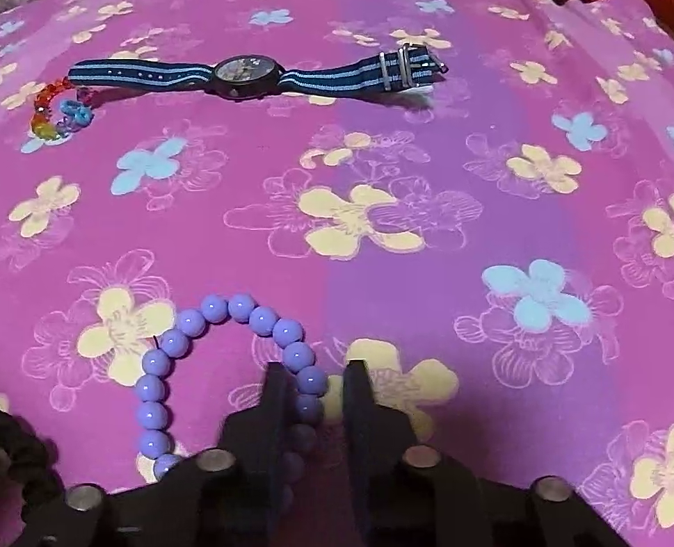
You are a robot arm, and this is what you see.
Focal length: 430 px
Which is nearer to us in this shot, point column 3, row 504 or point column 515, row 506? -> point column 515, row 506
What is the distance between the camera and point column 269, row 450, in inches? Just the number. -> 3.3
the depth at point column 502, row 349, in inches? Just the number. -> 5.5
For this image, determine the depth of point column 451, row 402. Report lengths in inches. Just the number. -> 5.0
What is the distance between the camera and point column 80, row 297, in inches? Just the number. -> 5.8
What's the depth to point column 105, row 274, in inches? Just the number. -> 6.0
